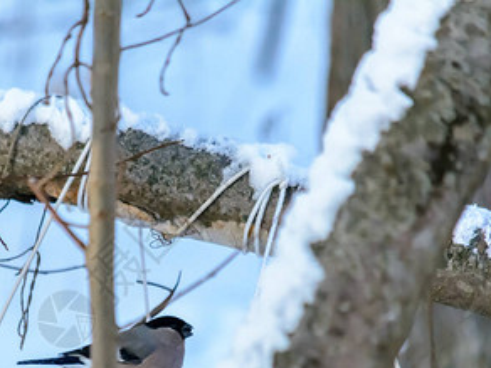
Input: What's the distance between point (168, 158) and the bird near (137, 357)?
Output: Roughly 164 millimetres.
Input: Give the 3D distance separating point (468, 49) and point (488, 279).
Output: Roughly 434 millimetres in a straight line.
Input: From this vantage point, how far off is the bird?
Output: 1170 millimetres.
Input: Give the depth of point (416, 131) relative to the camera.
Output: The camera is 760 millimetres from point (416, 131).
